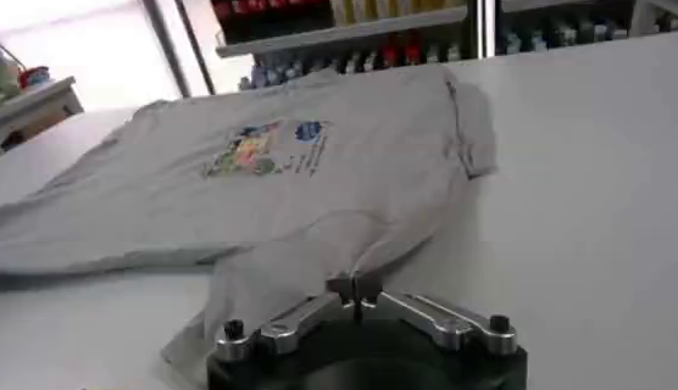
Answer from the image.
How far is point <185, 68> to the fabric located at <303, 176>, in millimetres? about 2130mm
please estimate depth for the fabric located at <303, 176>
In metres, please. about 0.429m
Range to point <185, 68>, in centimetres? about 227.2cm
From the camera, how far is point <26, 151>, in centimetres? about 71.9cm
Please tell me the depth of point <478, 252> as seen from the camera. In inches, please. about 11.3in
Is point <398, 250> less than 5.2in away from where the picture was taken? no
